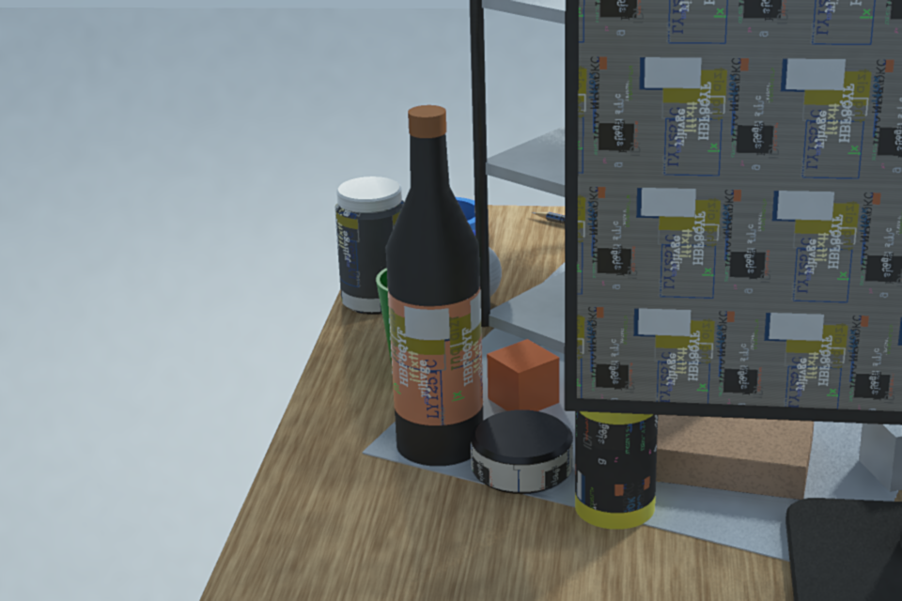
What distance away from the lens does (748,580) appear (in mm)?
1119

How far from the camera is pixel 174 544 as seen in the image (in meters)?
2.709

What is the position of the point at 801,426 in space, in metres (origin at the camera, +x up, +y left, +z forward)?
(-0.105, -0.291, 1.252)

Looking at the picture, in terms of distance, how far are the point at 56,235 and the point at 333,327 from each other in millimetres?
2675

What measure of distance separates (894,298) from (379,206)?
0.605 m

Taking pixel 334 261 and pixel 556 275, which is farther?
pixel 334 261

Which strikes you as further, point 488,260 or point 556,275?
point 556,275

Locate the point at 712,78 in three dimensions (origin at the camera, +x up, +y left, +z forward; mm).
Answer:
(143, -168, 971)

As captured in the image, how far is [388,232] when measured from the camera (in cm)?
150.2

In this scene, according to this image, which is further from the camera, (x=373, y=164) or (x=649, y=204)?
(x=373, y=164)

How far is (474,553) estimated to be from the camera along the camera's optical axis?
1161 millimetres

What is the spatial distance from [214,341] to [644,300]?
8.126 feet

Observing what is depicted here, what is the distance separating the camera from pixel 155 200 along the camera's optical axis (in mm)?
4224

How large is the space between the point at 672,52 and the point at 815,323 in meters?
0.216

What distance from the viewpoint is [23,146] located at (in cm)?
466.4

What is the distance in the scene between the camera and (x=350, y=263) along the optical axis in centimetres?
151.8

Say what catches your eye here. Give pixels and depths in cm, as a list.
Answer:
- jar [365, 238]: 149.9 cm
- cube [523, 377]: 132.6 cm

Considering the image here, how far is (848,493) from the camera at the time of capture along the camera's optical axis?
121.7 centimetres
